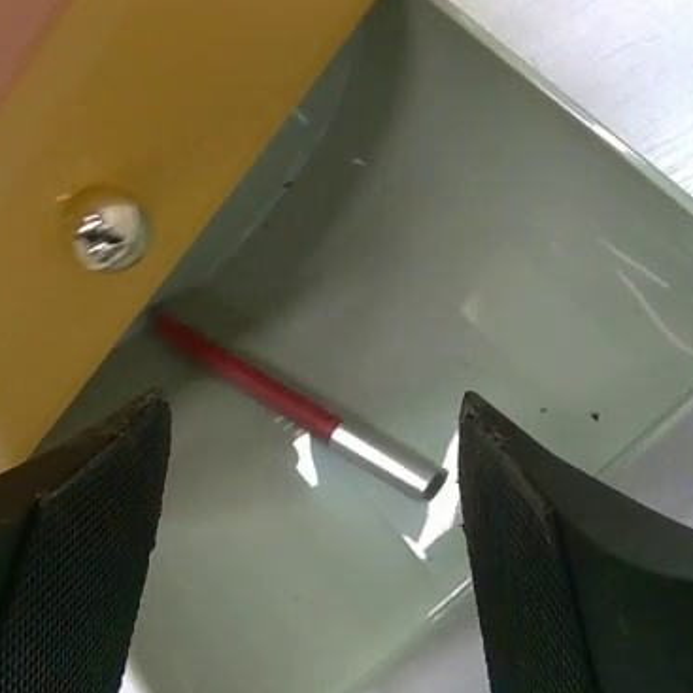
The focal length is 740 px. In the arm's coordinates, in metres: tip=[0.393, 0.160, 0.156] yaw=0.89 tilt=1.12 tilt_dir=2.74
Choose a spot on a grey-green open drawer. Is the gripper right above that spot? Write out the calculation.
Grey-green open drawer: at (571, 280)
Going straight down, the gripper lands at: (515, 428)
Offset right in the image: about 0.030 m
Offset up in the image: about 0.046 m
Image right, in the arm's axes = (cos(yaw), sin(yaw)) = (cos(0.89), sin(0.89)) = (0.629, 0.777)
Image up, in the arm's axes = (-sin(yaw), cos(yaw)) = (-0.777, 0.629)
Move = offset right * image right + offset up * image up = 0.030 * (0.629, 0.777) + 0.046 * (-0.777, 0.629) = (-0.017, 0.052) m
New position = tip + move = (0.393, 0.160) + (-0.017, 0.052) = (0.376, 0.212) m
Length of the move = sqrt((-0.017)^2 + 0.052^2) = 0.055 m
Lined up (within 0.02 m)? 0.055 >= 0.02, so no
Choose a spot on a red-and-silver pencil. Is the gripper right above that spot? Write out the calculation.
Red-and-silver pencil: at (297, 401)
Going straight down, the gripper lands at: (515, 428)
Offset right in the image: about -0.079 m
Offset up in the image: about 0.010 m
Image right, in the arm's axes = (cos(yaw), sin(yaw)) = (cos(0.89), sin(0.89)) = (0.629, 0.777)
Image up, in the arm's axes = (-sin(yaw), cos(yaw)) = (-0.777, 0.629)
Move = offset right * image right + offset up * image up = -0.079 * (0.629, 0.777) + 0.010 * (-0.777, 0.629) = (-0.057, -0.055) m
New position = tip + move = (0.393, 0.160) + (-0.057, -0.055) = (0.336, 0.105) m
Length of the move = sqrt((-0.057)^2 + (-0.055)^2) = 0.079 m
Lined up (within 0.02 m)? 0.079 >= 0.02, so no
